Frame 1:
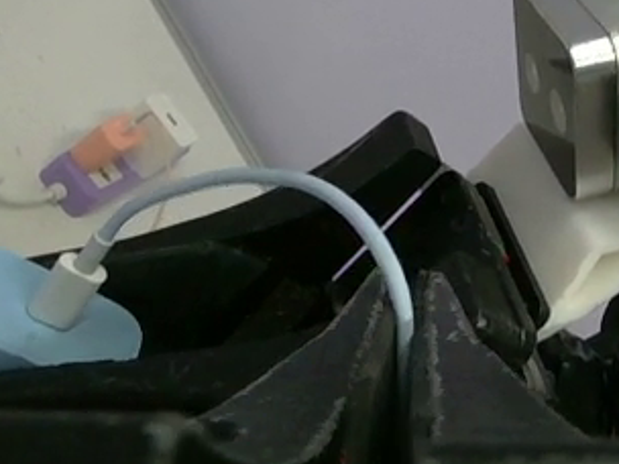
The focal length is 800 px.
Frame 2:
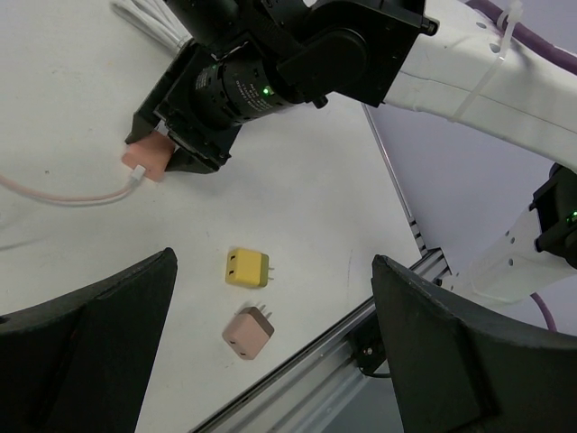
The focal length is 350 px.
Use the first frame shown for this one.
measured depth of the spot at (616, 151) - 16.5 centimeters
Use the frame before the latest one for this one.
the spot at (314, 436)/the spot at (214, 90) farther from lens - the spot at (214, 90)
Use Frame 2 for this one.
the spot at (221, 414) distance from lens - 37.0 centimeters
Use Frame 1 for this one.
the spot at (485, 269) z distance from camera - 17.2 centimeters
